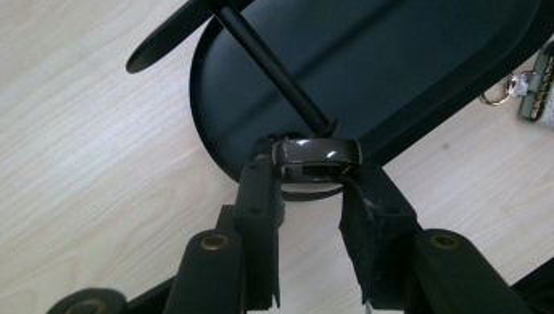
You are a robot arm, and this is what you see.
Query: What is the distance between the camera and the spot at pixel x=411, y=306?
Result: 7.4 cm
Query: What is the distance between the camera and the black oval tray at x=421, y=44?
Result: 26.5 cm
Query: What is the distance between the camera and the spot at pixel x=89, y=157?
Result: 25.5 cm
Query: What is the distance between the camera and the spot at pixel x=92, y=150?
Result: 25.5 cm
Query: What is the distance between the camera and the spot at pixel x=23, y=118?
Result: 24.5 cm
